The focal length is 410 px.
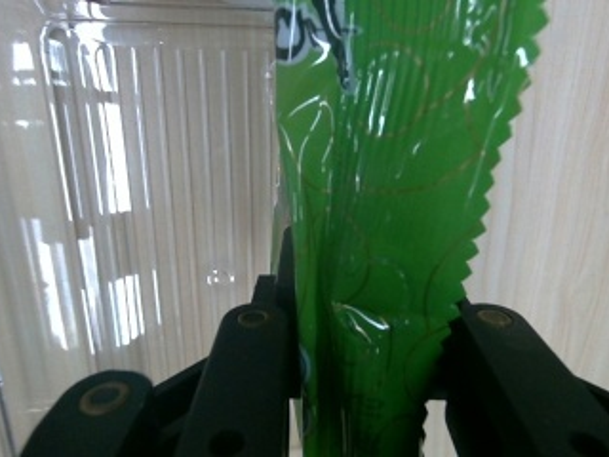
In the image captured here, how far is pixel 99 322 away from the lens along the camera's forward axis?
228 millimetres

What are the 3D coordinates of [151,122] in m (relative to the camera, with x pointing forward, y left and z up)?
(0.202, 0.074, 0.051)

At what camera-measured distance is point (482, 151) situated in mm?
60

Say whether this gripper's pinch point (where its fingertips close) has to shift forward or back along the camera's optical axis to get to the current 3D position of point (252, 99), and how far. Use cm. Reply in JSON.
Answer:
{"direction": "forward", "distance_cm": 9.2}

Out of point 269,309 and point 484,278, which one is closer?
point 269,309

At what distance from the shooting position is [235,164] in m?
0.212

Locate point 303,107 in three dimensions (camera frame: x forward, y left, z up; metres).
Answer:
(0.063, 0.000, 0.018)

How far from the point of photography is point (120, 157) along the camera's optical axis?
0.671 ft

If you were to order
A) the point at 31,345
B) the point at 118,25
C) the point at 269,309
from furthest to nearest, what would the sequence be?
the point at 31,345
the point at 118,25
the point at 269,309

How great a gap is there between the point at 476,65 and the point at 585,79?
21.3 centimetres

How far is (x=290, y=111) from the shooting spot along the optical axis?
0.210ft

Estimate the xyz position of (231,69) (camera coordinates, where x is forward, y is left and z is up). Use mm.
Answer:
(199, 35, 76)

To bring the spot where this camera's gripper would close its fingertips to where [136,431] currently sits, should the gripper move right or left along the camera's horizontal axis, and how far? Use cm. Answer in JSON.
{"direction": "left", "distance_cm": 3.4}

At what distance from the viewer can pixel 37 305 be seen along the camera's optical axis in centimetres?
22.2

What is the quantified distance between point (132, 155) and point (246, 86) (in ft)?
0.215

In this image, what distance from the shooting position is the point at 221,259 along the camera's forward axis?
0.225 meters

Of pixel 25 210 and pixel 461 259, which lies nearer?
pixel 461 259

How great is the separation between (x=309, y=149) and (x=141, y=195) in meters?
0.169

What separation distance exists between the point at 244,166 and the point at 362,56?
15.9cm

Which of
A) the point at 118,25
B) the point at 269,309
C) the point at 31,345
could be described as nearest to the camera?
the point at 269,309

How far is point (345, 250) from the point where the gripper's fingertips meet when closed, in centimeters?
4.6

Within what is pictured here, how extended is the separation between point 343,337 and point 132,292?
185 mm

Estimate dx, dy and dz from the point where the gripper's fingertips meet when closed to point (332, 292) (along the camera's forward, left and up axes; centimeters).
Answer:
(-4.3, 0.7, -0.2)

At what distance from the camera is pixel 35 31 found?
0.186m

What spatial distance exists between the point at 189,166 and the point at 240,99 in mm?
42

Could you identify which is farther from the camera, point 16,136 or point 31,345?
point 31,345

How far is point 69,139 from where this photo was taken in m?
0.200
